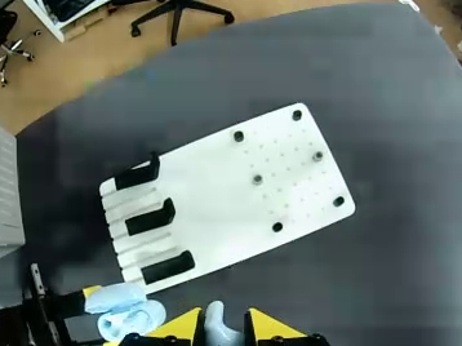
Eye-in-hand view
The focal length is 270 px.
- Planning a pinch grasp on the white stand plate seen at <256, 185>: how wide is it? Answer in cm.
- 15.7 cm.
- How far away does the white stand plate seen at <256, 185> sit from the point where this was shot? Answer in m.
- 0.323 m.
